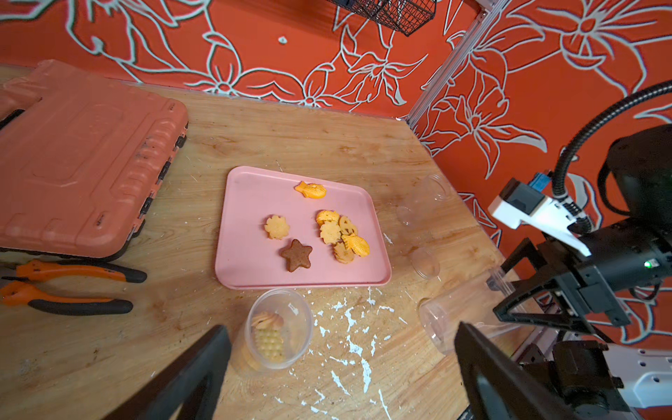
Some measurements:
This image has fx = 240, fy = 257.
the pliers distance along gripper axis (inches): 4.2
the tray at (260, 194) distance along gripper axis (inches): 13.3
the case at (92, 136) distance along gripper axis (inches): 9.9
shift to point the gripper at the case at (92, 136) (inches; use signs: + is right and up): (-12.9, +0.9)
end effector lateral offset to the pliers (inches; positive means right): -11.2
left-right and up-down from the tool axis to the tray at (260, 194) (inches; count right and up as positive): (-5.9, -3.8)
